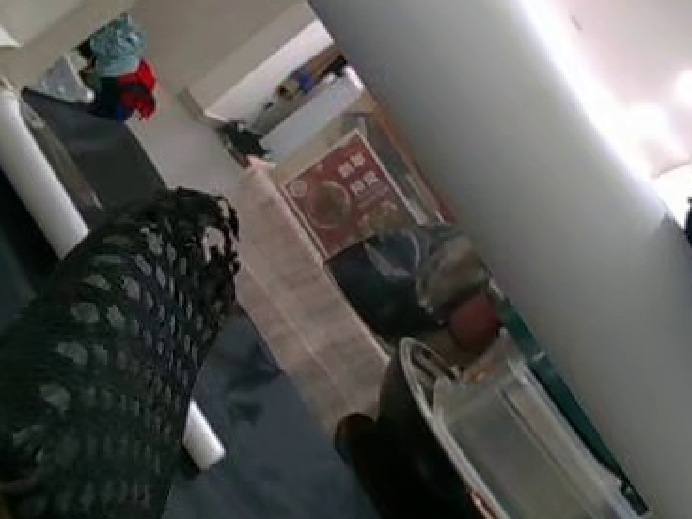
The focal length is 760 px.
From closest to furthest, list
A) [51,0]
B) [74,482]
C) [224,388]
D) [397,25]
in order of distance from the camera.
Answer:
[74,482] < [397,25] < [51,0] < [224,388]

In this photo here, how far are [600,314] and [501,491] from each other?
0.925 m

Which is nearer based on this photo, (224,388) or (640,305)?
(640,305)

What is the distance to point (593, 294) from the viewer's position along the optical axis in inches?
3.88

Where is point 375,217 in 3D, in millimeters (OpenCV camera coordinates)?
(52, -75, 1335)

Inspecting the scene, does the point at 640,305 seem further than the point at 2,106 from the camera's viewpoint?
No

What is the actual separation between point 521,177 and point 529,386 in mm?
897

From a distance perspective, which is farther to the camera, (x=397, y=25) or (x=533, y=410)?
(x=533, y=410)

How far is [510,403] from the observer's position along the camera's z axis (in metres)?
0.957

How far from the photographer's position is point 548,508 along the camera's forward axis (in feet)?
3.129

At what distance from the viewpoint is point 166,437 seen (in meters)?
0.080

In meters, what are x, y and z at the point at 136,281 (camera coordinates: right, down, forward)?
(-0.021, 0.002, 0.078)

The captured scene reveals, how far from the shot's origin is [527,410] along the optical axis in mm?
952

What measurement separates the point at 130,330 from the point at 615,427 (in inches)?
2.66

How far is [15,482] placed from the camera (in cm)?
6.4

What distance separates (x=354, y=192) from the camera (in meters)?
1.343

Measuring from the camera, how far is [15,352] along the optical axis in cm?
6.7

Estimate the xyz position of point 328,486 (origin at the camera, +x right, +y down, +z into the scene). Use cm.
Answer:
(-1.8, 24.4, 84.4)

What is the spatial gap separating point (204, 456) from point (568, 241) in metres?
0.586

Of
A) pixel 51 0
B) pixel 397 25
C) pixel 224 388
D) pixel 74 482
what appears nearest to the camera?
pixel 74 482

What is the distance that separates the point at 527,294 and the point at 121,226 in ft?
0.176

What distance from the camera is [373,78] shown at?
0.103 m

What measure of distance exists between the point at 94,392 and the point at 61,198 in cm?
63.0
